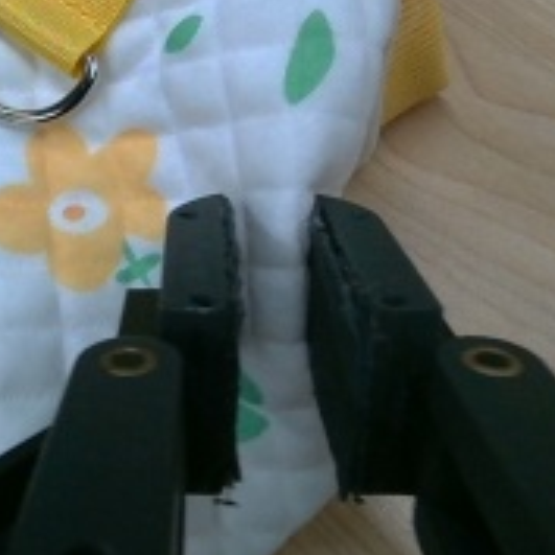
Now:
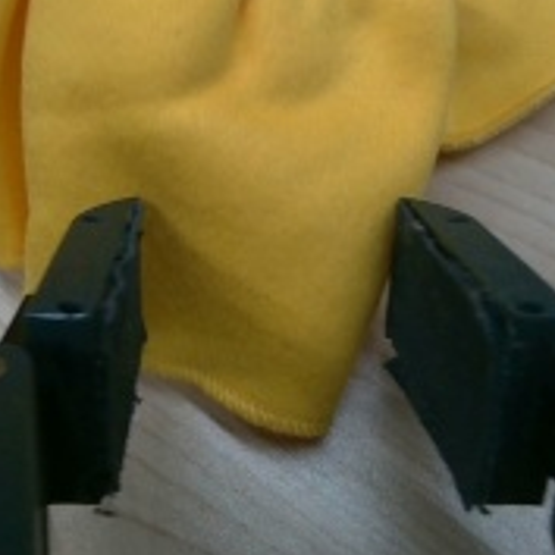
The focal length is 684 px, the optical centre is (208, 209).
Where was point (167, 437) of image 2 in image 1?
out of view
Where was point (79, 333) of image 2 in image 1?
on the gripper
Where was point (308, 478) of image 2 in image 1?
out of view
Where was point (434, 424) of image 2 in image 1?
on the gripper
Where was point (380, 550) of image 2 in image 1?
out of view
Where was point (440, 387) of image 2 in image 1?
on the gripper
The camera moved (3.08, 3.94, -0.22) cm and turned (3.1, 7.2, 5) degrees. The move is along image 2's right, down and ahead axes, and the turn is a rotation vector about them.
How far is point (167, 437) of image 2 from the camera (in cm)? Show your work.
Same point in image 1: out of view, so can't triangulate
Depth by eye ~ 11.1 cm
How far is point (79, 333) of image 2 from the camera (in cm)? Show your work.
Same point in image 1: it moves with the camera, so can't triangulate
Depth by eye ~ 6.8 cm
